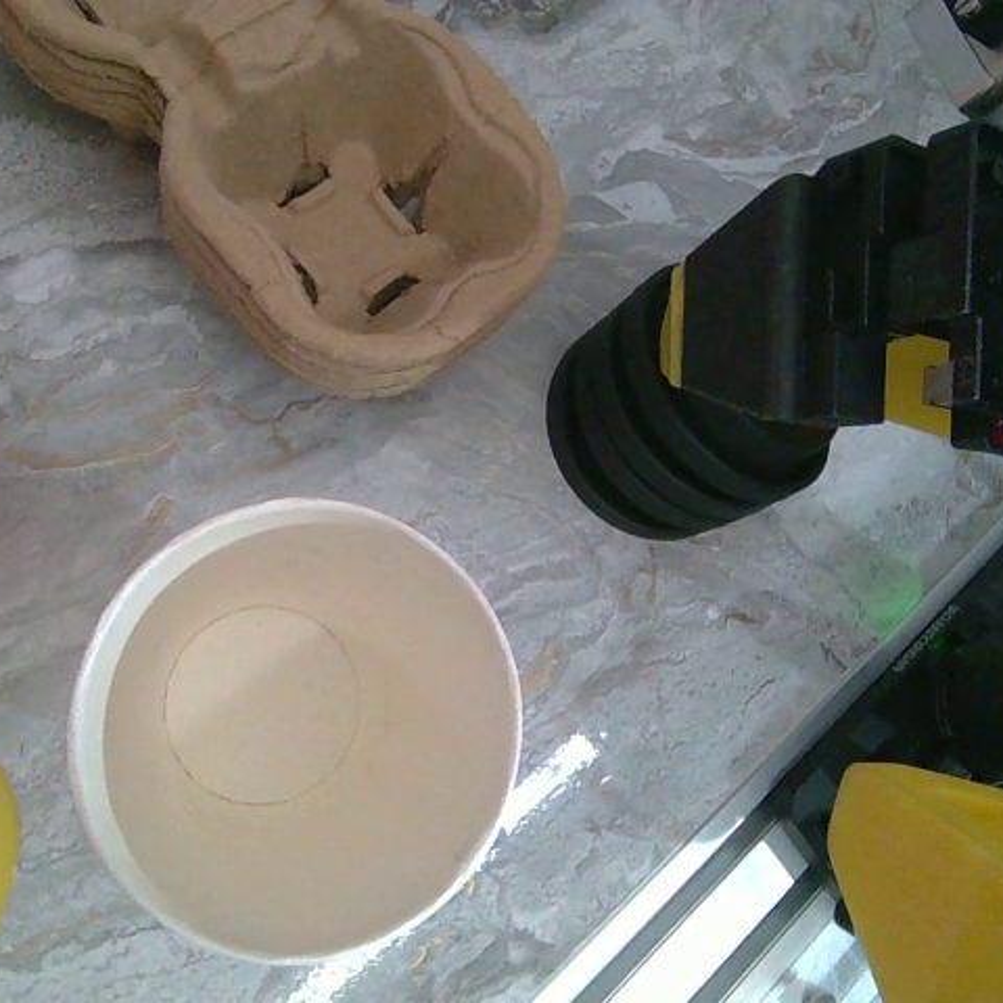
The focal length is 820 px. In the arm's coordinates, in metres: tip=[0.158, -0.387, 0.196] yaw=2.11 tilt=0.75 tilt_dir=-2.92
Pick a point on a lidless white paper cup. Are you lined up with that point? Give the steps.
Lidless white paper cup: pixel (297, 724)
Spot straight below the gripper: (269, 751)
Gap right in the picture: about 0.009 m
Gap up in the picture: about 0.009 m
Picture right, in the arm's axes = (cos(yaw), sin(yaw)) = (cos(2.11), sin(2.11)) = (-0.513, 0.858)
Picture up, in the arm's axes = (-sin(yaw), cos(yaw)) = (-0.858, -0.513)
Move = gap right * picture right + gap up * picture up = 0.009 * (-0.513, 0.858) + 0.009 * (-0.858, -0.513) = (-0.012, 0.003) m
New position = tip + move = (0.158, -0.387) + (-0.012, 0.003) = (0.146, -0.384) m
Distance to move = sqrt((-0.012)^2 + 0.003^2) = 0.012 m
Lined up (within 0.02 m)? 0.012 < 0.02, so yes
